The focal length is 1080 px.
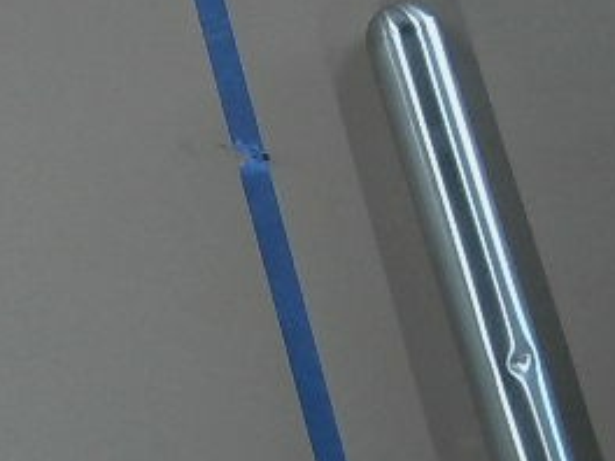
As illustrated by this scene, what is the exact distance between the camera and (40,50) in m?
0.35

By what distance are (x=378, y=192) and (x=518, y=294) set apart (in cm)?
5.4

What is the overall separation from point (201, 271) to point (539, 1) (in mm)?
144

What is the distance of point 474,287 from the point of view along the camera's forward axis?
35.6 centimetres

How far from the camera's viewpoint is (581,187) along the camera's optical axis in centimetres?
37.4

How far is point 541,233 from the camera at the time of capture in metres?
0.37

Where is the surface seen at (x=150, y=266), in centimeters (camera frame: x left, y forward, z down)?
(5.2, 36.2, 1.2)

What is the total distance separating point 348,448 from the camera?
0.37 metres

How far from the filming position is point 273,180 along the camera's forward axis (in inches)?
14.34

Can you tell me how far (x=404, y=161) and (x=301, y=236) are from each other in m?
0.04

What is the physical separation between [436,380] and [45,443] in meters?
0.13

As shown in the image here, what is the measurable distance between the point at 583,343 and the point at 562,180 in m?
0.05

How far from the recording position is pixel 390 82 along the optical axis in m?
0.35

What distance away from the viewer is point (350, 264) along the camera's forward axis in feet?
1.21

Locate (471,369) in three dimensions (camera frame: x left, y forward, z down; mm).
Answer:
(-51, 361, 44)

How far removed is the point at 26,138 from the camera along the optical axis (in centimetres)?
35.5

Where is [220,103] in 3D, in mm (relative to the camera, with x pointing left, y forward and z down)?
(29, 361, -42)

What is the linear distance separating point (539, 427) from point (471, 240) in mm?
61
